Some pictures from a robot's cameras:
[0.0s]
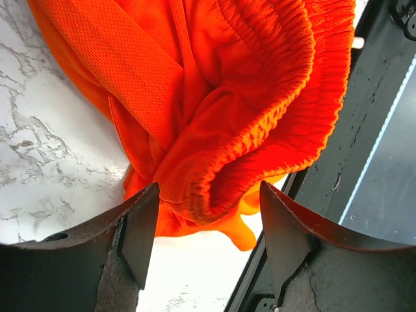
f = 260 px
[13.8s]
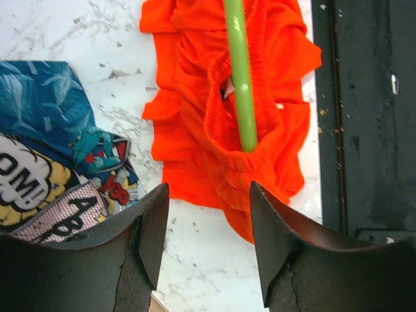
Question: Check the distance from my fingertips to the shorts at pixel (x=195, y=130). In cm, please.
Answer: The fingertips are 18.3cm from the shorts at pixel (x=195, y=130).

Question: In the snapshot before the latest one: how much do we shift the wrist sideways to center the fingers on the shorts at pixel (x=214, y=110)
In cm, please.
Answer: Estimate: 0.4cm right.

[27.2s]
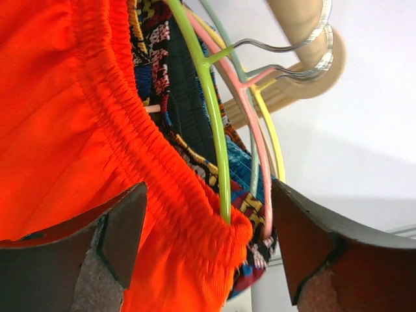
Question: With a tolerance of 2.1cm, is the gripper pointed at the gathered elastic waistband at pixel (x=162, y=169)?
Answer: No.

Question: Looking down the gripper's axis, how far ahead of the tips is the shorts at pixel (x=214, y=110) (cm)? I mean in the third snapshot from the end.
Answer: Around 6.6cm to go.

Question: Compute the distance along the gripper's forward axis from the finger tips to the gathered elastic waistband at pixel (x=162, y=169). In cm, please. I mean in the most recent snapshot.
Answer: Something like 3.0cm.

